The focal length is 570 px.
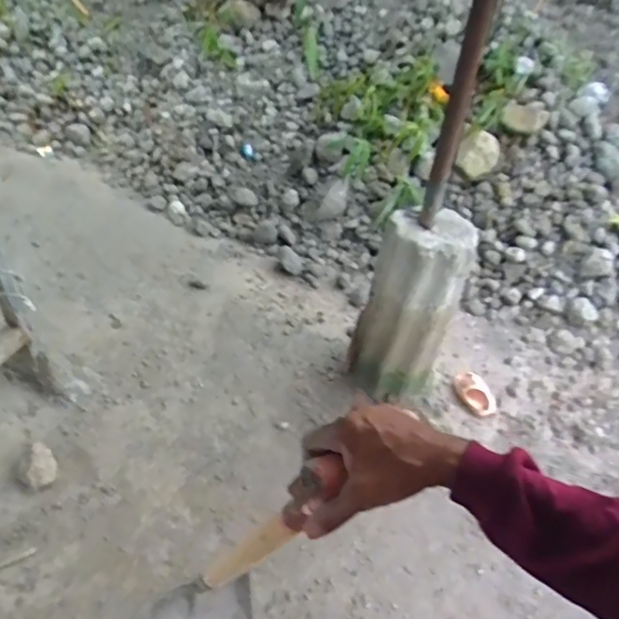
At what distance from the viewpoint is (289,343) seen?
1988 mm

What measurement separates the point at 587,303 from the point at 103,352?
175.4 cm

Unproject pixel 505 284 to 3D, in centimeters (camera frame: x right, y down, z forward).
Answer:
(75.4, -9.5, 221.7)

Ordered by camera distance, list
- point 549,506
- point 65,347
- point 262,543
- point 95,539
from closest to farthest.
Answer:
1. point 549,506
2. point 262,543
3. point 95,539
4. point 65,347

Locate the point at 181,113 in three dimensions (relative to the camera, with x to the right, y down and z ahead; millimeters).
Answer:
(-583, -889, 2607)

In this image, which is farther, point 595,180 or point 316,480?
point 595,180

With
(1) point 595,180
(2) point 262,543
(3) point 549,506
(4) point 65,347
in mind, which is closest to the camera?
(3) point 549,506

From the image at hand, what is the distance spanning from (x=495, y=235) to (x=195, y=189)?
1.253 meters

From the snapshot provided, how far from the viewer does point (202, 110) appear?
2586mm

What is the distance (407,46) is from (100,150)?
4.796ft

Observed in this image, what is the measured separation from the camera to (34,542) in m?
1.429

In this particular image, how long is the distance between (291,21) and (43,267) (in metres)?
1.479

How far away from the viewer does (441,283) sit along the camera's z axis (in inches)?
58.00

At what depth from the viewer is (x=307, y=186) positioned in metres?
2.329

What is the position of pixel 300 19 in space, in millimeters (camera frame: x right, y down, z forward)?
(-38, -1259, 2502)

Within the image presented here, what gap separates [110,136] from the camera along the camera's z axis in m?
2.707

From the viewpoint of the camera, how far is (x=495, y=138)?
2274 millimetres

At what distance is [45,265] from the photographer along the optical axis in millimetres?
2161

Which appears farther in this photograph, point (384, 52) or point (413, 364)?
point (384, 52)

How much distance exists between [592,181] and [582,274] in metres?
0.388

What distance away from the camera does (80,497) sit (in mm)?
1519

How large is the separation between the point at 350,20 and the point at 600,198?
127.1 centimetres

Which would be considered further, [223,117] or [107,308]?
[223,117]
